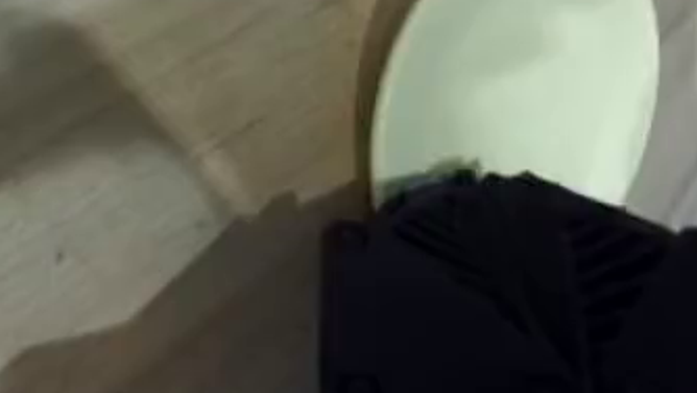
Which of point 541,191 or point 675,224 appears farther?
point 675,224

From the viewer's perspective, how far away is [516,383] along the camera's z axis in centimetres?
13.3

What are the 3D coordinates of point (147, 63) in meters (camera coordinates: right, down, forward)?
(-0.037, -0.024, 0.137)

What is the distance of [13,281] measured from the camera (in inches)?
4.81

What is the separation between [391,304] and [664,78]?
26.5 cm

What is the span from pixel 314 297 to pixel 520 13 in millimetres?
90

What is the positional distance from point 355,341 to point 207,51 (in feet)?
0.20

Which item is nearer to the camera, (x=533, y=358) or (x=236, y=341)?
(x=533, y=358)

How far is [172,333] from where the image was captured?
0.15 m

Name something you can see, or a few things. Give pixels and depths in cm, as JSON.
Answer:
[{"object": "plate", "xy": [529, 55], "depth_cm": 20.3}]

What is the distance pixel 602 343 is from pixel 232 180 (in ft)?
0.25

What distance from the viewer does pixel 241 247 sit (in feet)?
0.53

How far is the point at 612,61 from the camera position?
0.22 meters

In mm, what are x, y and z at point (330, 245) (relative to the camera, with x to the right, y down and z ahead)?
(-4, 10, 162)

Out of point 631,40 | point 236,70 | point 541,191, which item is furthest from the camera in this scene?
point 631,40

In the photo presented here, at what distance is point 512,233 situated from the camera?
6.71 inches

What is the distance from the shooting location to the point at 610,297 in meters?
0.15

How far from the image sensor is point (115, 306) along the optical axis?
13.9 cm
